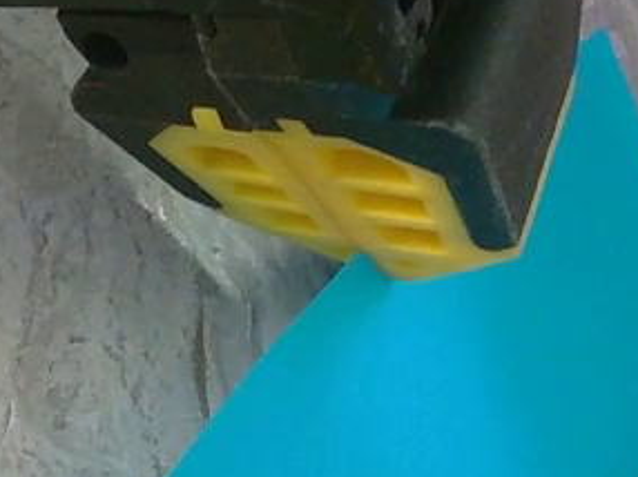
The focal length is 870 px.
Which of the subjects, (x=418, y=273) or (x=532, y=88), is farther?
(x=418, y=273)

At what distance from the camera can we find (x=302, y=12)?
7.6 cm

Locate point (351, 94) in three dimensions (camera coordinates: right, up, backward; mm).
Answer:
(3, 14, -84)

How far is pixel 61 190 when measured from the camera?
0.162 m

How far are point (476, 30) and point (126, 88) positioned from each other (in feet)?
0.129

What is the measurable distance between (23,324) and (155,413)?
0.029m

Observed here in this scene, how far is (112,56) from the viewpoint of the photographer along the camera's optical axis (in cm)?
9.9

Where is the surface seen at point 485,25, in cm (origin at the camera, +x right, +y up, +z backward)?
(1.7, 2.2, -9.3)

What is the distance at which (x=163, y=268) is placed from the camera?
16.8 centimetres

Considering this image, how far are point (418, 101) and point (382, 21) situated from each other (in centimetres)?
1.4

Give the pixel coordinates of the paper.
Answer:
(453,415)

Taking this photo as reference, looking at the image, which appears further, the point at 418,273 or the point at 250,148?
the point at 418,273

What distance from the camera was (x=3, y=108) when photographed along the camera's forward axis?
0.528 feet

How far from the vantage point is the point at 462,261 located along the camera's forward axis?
127 mm

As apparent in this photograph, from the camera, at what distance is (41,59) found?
169 mm

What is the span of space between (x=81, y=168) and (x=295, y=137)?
3.15 inches

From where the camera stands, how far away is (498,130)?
9.4cm
